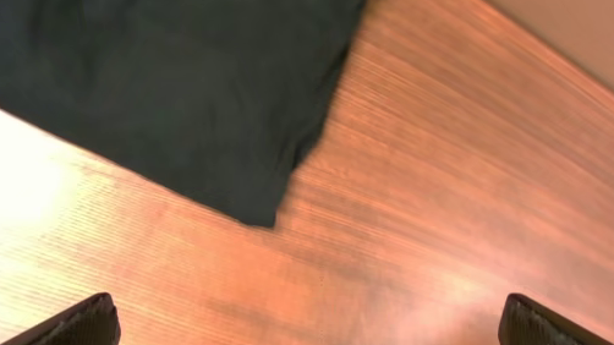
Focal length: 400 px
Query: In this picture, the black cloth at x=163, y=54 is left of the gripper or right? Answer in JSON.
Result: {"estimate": "left"}
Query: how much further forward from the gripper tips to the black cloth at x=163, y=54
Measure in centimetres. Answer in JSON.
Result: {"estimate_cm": 17.1}
